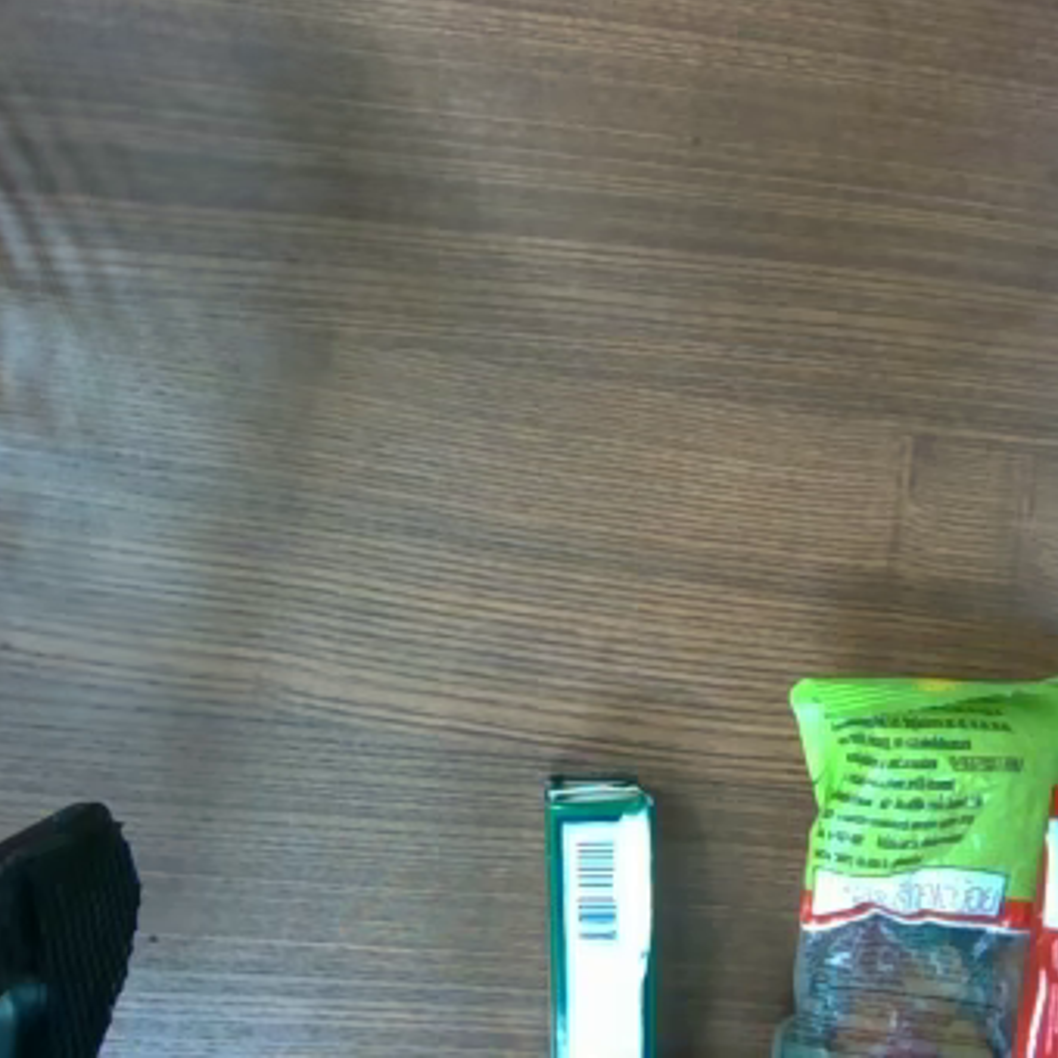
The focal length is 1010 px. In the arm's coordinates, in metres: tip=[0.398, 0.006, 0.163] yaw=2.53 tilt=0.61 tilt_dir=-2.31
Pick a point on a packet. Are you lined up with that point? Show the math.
Packet: pixel (938, 757)
Going straight down, the gripper lands at: (573, 721)
Offset right in the picture ~ 0.084 m
Offset up in the picture ~ -0.005 m
Picture right, in the arm's axes = (cos(yaw), sin(yaw)) = (cos(2.53), sin(2.53)) = (-0.819, 0.574)
Picture up, in the arm's axes = (-sin(yaw), cos(yaw)) = (-0.574, -0.819)
Move = offset right * picture right + offset up * picture up = 0.084 * (-0.819, 0.574) + (-0.005) * (-0.574, -0.819) = (-0.066, 0.052) m
Goal = tip + move = (0.398, 0.006) + (-0.066, 0.052) = (0.332, 0.058) m
Distance to move = sqrt((-0.066)**2 + 0.052**2) = 0.084 m
Lined up (within 0.02 m)? 0.084 >= 0.02, so no
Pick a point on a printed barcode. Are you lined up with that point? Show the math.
Printed barcode: pixel (592, 875)
Going straight down, the gripper lands at: (573, 721)
Offset right in the picture ~ 0.004 m
Offset up in the picture ~ -0.033 m
Picture right, in the arm's axes = (cos(yaw), sin(yaw)) = (cos(2.53), sin(2.53)) = (-0.819, 0.574)
Picture up, in the arm's axes = (-sin(yaw), cos(yaw)) = (-0.574, -0.819)
Move = offset right * picture right + offset up * picture up = 0.004 * (-0.819, 0.574) + (-0.033) * (-0.574, -0.819) = (0.016, 0.029) m
Goal = tip + move = (0.398, 0.006) + (0.016, 0.029) = (0.414, 0.035) m
Distance to move = sqrt(0.016**2 + 0.029**2) = 0.033 m
Lined up (within 0.02 m)? 0.033 >= 0.02, so no
